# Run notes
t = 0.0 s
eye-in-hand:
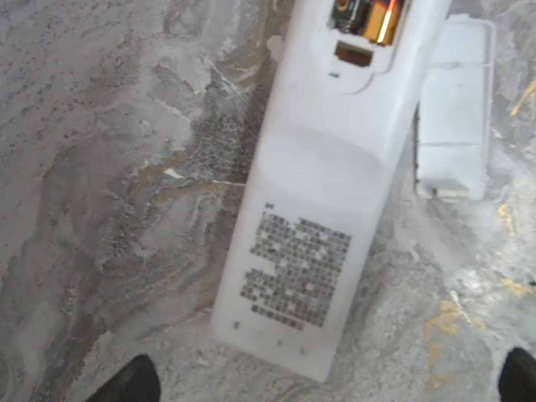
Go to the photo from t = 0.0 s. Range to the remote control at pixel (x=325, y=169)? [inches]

4.7 in

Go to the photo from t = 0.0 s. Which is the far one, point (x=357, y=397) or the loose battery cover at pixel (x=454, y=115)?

point (x=357, y=397)

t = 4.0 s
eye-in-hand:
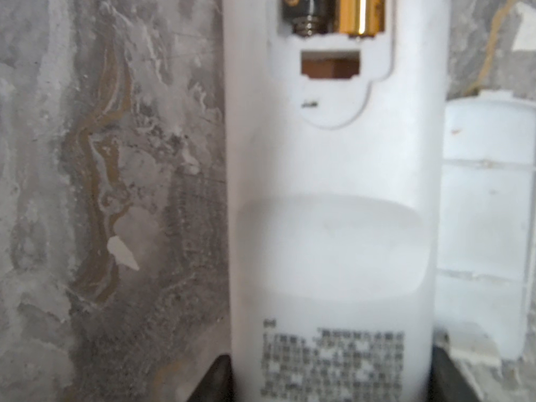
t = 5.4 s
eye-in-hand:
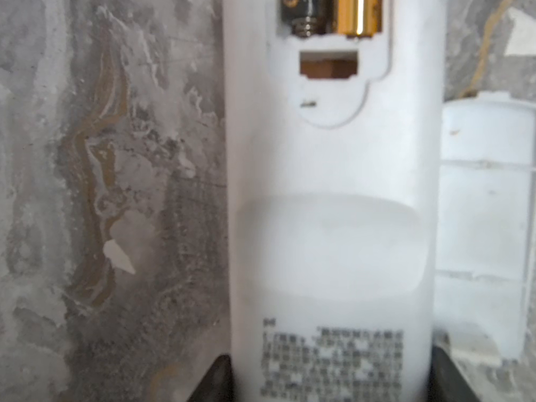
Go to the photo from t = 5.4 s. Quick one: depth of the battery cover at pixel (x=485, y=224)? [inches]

3.2 in

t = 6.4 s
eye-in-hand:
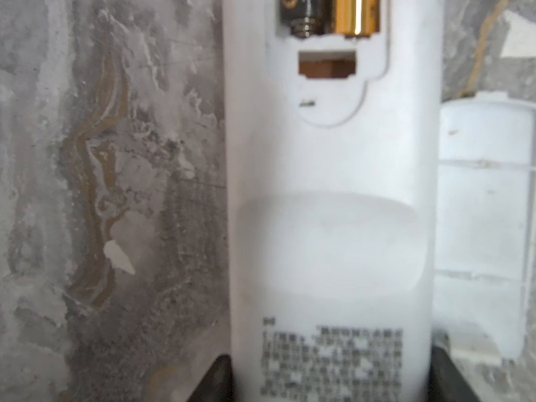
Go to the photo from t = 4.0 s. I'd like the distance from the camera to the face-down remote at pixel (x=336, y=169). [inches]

2.9 in

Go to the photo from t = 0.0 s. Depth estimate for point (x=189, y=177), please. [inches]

6.0 in

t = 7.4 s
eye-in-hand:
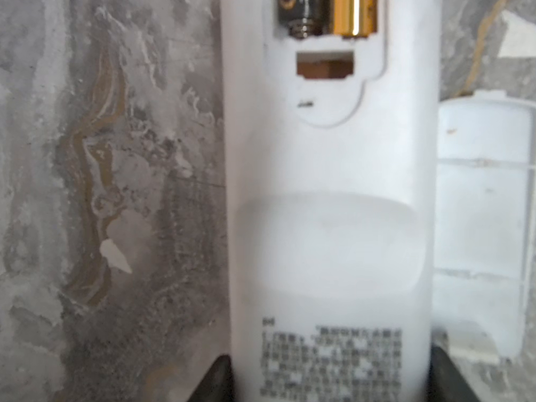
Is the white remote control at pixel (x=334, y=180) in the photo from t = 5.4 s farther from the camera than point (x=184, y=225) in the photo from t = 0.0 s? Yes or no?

no

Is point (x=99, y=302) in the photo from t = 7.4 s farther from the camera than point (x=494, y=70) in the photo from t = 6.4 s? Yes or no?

yes

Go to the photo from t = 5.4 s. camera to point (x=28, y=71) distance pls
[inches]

4.9 in

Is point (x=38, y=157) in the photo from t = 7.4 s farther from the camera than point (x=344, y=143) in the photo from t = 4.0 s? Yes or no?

yes

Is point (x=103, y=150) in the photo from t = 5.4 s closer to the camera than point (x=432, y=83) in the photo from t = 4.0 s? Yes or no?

no

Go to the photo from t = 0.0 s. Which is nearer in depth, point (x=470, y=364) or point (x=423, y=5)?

point (x=423, y=5)

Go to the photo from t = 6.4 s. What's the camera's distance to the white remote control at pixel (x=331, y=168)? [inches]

2.9 in

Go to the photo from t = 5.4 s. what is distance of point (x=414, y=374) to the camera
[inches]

3.1 in

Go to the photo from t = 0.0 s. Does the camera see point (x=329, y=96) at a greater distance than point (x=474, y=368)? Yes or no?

no

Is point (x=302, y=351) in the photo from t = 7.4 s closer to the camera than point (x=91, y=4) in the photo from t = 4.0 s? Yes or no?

yes

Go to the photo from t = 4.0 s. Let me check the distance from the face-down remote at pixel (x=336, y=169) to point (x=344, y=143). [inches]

0.2 in

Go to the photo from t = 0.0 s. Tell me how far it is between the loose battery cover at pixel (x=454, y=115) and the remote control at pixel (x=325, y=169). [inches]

2.0 in

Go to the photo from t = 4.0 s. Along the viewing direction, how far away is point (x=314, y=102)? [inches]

2.8 in

